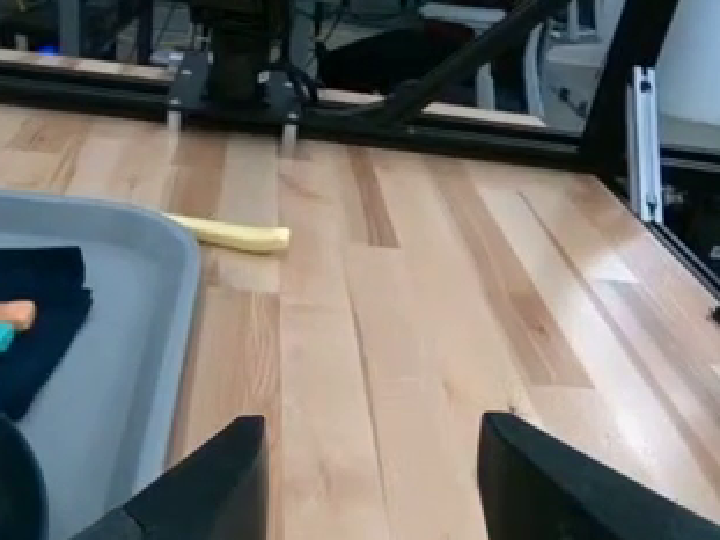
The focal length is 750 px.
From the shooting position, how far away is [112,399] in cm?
34.1

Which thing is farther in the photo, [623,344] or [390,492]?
[623,344]

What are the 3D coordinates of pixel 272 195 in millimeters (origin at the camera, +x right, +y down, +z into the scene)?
(-70, -58, 594)

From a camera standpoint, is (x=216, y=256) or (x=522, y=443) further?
(x=216, y=256)

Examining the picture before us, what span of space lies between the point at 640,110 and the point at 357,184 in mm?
272

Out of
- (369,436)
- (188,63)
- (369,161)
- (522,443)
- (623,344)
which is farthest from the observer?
(188,63)

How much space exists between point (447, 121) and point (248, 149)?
21.5 cm

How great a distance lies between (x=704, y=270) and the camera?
60.1cm

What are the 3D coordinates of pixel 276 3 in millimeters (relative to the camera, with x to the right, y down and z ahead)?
(-74, -231, 663)

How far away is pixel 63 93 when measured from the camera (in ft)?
2.27

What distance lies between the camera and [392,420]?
1.224 ft

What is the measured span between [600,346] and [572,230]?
0.574 ft

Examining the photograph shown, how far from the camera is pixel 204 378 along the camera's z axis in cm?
37.5

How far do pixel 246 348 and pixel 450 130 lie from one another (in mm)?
417

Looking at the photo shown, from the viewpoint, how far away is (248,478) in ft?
0.27

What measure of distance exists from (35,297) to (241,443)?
1.122 ft

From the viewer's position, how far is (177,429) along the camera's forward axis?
33.7 cm

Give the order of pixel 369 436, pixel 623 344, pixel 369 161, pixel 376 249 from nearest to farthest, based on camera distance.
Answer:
pixel 369 436
pixel 623 344
pixel 376 249
pixel 369 161

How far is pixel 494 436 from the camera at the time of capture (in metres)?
0.10

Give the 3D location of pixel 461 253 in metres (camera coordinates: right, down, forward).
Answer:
(0.073, -0.011, 0.555)

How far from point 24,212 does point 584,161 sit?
522 millimetres

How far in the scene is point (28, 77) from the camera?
0.71 meters

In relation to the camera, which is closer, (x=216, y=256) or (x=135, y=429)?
(x=135, y=429)
